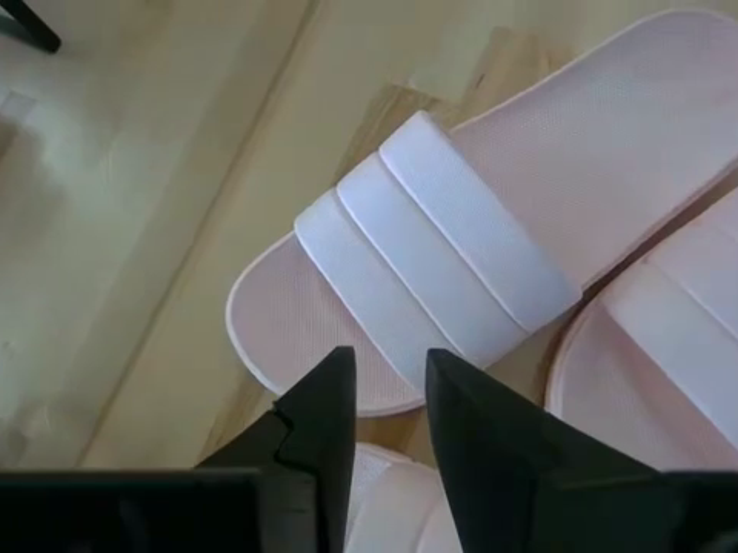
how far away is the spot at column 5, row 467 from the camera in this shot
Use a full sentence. The spot at column 5, row 467 sits 0.247 m from the camera.
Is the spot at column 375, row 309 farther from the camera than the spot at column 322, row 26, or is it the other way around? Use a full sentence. Between the spot at column 375, row 309 and the spot at column 322, row 26, the object deeper in the scene is the spot at column 322, row 26.
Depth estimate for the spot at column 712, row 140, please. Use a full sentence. The spot at column 712, row 140 sits 0.231 m from the camera.
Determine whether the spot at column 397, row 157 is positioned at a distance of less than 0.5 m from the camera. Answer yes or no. Yes.
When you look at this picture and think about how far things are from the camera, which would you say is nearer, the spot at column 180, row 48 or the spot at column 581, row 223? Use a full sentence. Of the spot at column 581, row 223 and the spot at column 180, row 48, the one nearer the lens is the spot at column 581, row 223.
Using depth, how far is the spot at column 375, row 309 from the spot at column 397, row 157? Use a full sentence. The actual distance between the spot at column 375, row 309 and the spot at column 397, row 157 is close to 0.058 m.
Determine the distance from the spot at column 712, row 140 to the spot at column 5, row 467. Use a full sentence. Measured in 3D, the distance from the spot at column 712, row 140 to the spot at column 5, row 467 is 0.381 m.
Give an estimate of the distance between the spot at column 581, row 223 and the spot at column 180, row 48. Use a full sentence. The direct distance between the spot at column 581, row 223 and the spot at column 180, row 48 works out to 0.241 m.
